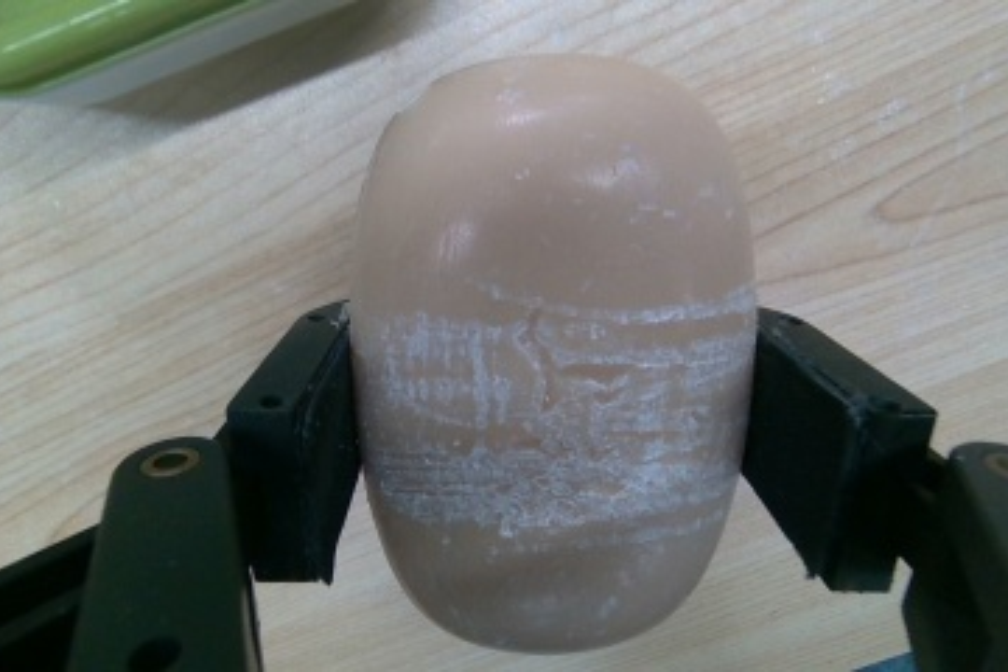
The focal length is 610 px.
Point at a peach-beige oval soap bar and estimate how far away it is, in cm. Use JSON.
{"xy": [553, 306], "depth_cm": 6.7}
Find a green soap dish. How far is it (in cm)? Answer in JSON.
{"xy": [57, 49], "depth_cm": 8.9}
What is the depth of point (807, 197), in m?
0.13
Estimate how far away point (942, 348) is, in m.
0.14
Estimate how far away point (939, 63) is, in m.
0.12
